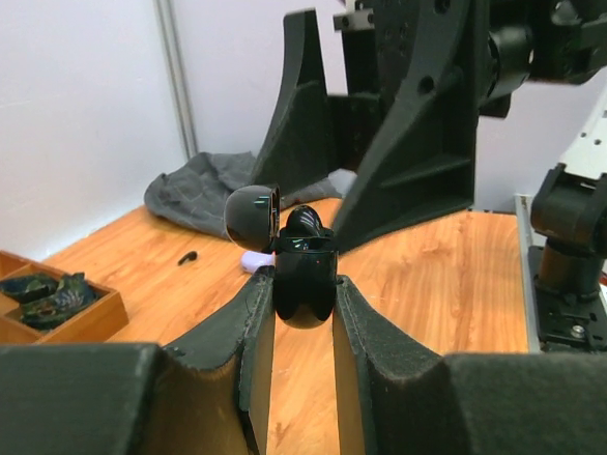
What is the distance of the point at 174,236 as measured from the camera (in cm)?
70.6

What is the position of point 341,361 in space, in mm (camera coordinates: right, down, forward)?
(9, 33, 98)

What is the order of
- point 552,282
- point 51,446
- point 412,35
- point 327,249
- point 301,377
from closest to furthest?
point 51,446 < point 327,249 < point 412,35 < point 301,377 < point 552,282

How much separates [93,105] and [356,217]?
2.411 feet

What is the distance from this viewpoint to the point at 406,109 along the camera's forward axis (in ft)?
0.571

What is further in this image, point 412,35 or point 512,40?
point 512,40

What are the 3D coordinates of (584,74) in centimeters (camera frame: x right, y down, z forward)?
(19.1, -10.4, 27.0)

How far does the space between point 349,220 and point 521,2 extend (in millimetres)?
197

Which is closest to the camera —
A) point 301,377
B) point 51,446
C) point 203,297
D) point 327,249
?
point 51,446

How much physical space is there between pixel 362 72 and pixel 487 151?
598 mm

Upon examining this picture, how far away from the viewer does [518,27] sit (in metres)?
0.253

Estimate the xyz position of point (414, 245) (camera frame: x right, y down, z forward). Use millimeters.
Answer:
(172, 27, 623)

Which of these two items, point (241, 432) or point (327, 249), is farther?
point (327, 249)

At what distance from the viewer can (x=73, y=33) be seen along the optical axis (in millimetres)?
691

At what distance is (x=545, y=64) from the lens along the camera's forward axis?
270 mm

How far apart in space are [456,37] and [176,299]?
0.476m

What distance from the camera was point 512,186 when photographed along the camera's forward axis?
2.503ft

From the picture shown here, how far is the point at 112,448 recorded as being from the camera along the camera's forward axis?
32 mm

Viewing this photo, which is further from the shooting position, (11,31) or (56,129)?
(56,129)

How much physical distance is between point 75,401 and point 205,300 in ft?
1.708

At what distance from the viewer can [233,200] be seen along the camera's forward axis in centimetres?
13.0

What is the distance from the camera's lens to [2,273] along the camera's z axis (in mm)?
591

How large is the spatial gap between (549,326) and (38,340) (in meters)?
0.538
